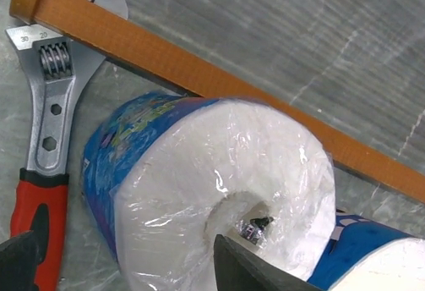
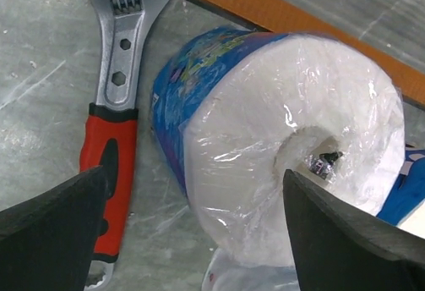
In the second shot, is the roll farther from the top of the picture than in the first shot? no
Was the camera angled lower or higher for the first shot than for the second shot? higher
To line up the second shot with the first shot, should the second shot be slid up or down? down
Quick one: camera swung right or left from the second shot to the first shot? right
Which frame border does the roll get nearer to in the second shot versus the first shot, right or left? right
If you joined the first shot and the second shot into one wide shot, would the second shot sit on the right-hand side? no
